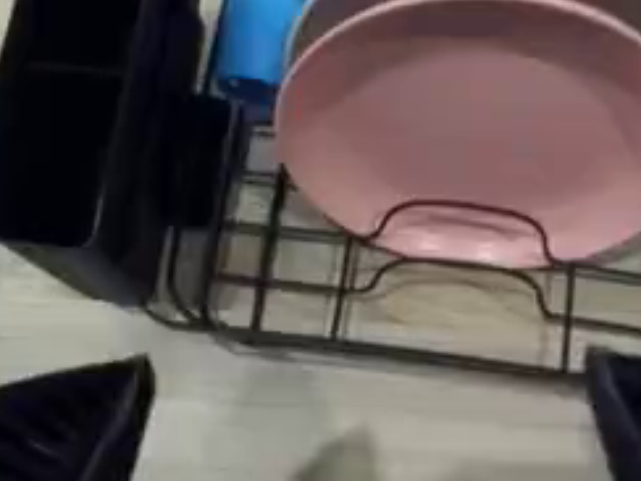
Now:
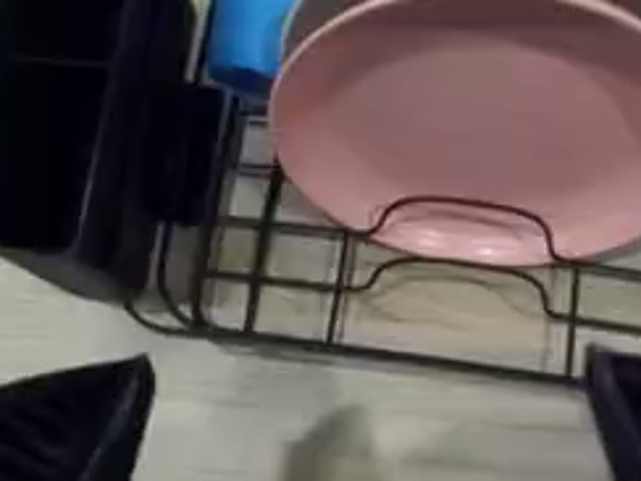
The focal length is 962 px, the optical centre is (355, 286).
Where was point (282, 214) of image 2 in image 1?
[286, 219]
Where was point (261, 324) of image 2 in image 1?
[267, 324]
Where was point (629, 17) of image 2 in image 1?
[617, 23]
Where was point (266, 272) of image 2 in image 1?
[271, 275]
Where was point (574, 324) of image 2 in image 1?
[569, 324]
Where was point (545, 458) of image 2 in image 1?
[545, 456]
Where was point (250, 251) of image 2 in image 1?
[256, 255]
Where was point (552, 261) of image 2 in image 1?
[548, 263]
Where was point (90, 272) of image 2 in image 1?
[104, 268]
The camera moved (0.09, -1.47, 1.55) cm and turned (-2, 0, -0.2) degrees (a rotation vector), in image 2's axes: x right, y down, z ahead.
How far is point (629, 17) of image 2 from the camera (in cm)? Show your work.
Same point in image 1: (617, 23)
Lens distortion: small
Corrected for the turn = (617, 23) rotated by (2, 0, 0.2) degrees = (621, -13)
Shift in y = -13 - 17 = -30 px
Pixels from centre = -13 - 286 = -299 px
Depth = (focal length * move down - pixels from centre * move ahead) / shift = (962 * (-1.47) - (-299) * 1.55) / (-30) = (-1414.14 - (-463.45)) / (-30) = -950.69 / (-30) = 31.7 cm
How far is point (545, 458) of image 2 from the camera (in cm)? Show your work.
Same point in image 1: (545, 456)
Lens distortion: small
Corrected for the turn = (545, 456) rotated by (2, 0, 0.2) degrees = (543, 422)
Shift in y = 422 - 458 = -36 px
Pixels from centre = 422 - 286 = 136 px
Depth = (focal length * move down - pixels from centre * move ahead) / shift = (962 * (-1.47) - 136 * 1.55) / (-36) = (-1414.14 - 210.8) / (-36) = -1624.94 / (-36) = 45.1 cm
